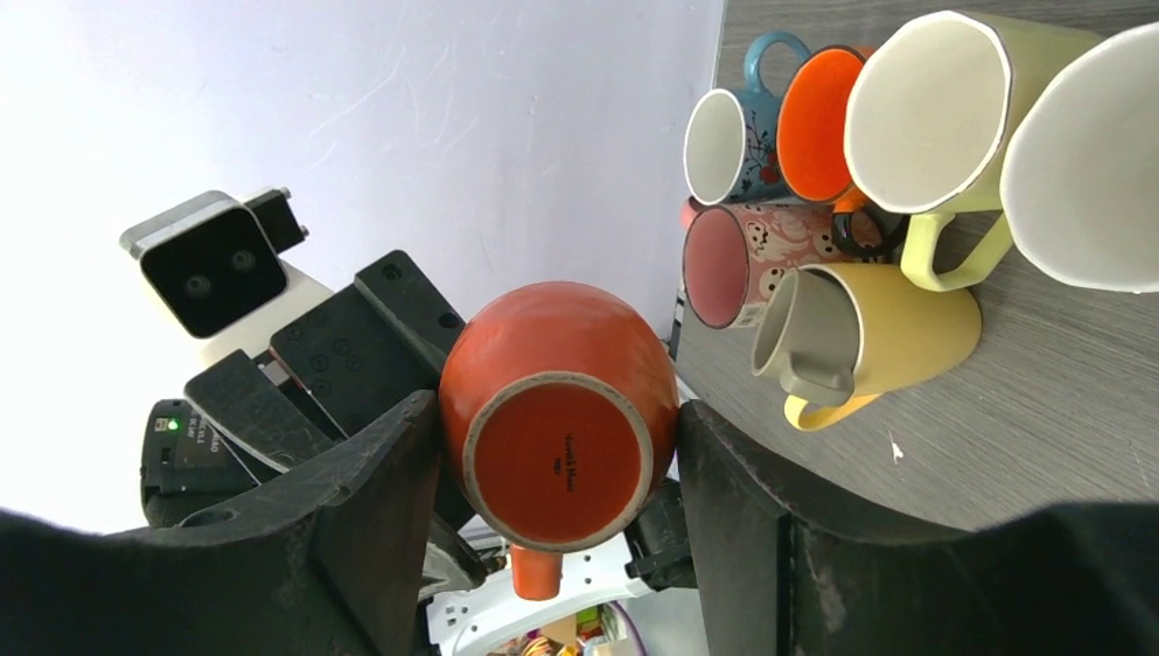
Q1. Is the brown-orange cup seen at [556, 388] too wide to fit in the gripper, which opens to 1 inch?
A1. Yes

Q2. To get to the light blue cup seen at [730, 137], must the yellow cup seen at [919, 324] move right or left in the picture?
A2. left

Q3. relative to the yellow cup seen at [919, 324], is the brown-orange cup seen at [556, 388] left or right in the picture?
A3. left

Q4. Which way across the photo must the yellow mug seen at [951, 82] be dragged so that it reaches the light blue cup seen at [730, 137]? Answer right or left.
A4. left

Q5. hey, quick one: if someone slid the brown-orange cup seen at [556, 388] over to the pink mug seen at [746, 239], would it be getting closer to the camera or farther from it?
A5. farther

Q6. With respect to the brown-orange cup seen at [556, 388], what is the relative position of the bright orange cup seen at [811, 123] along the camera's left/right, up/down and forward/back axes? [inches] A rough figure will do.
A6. 6 to the right; 6 up; 10 forward

